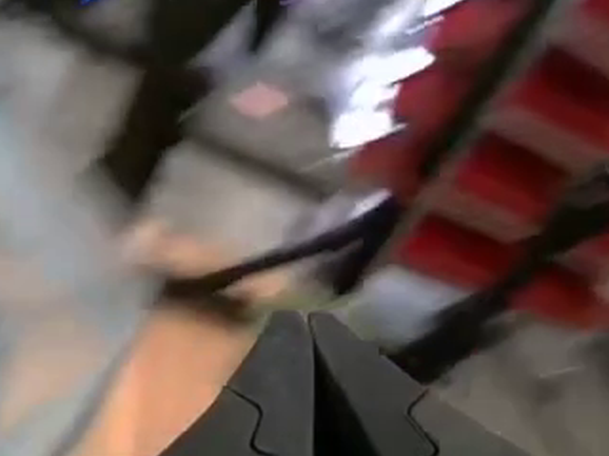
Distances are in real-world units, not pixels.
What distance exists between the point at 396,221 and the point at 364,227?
4.5 cm

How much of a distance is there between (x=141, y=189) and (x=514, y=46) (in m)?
0.490

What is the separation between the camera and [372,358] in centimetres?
8.3

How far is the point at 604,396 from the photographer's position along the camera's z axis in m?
3.224

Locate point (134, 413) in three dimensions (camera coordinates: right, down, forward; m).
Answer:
(-0.198, 0.215, 0.699)

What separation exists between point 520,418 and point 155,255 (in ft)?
7.123

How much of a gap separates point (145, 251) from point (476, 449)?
35.98 inches

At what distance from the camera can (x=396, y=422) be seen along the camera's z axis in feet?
0.217

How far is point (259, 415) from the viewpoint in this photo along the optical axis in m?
0.066

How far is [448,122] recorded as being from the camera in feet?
2.601

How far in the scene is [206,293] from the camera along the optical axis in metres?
0.883

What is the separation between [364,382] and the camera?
76mm

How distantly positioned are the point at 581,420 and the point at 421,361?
2.240m

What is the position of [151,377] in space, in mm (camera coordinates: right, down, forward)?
(-193, 187, 758)

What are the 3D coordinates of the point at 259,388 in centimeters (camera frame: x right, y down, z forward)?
(-0.5, 1.9, 7.3)

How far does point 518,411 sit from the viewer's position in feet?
8.790

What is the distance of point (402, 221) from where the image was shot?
0.844m
